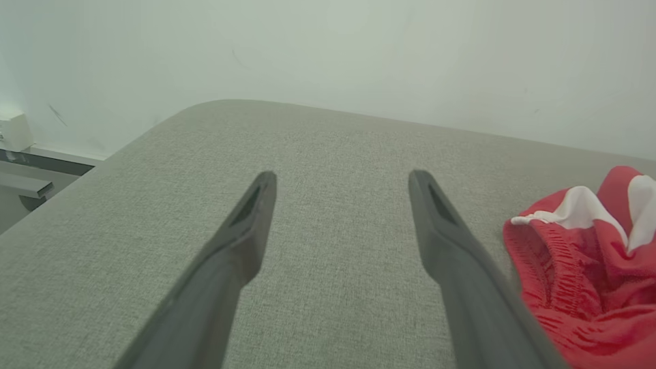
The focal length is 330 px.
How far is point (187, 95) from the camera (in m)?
0.69
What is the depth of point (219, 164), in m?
0.34
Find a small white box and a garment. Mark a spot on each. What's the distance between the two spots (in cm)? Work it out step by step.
Small white box: at (6, 125), depth ≈ 74.9 cm
Garment: at (648, 290), depth ≈ 19.8 cm
Offset across the image ≈ 100.2 cm
Depth offset = 74.9 - 19.8 = 55.1 cm
Straight-line distance = √(offset across the image² + depth offset²) = √(100.2² + 55.1²) = 114.4 cm
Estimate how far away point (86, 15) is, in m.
0.63
